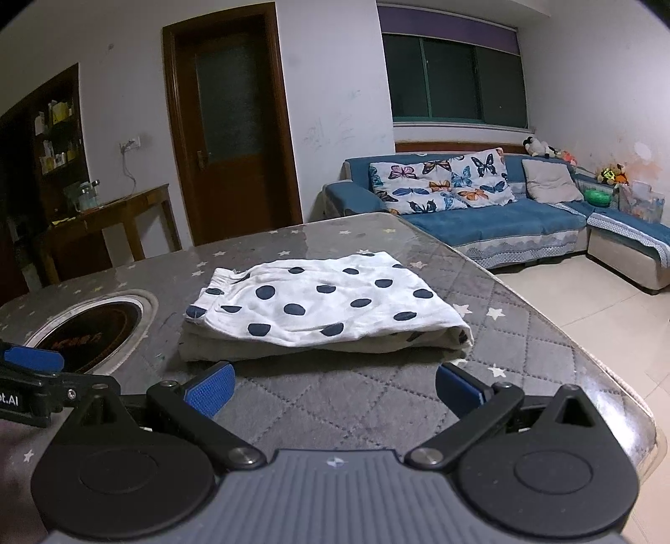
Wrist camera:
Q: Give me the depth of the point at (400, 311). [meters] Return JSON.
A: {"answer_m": 0.269}
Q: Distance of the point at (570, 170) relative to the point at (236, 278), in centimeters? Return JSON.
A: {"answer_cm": 330.9}
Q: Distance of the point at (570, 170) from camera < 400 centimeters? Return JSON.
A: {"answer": true}
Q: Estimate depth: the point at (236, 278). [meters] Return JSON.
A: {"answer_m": 0.335}
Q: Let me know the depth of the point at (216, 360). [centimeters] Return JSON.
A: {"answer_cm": 26.4}
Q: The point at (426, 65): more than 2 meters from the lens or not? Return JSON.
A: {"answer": true}
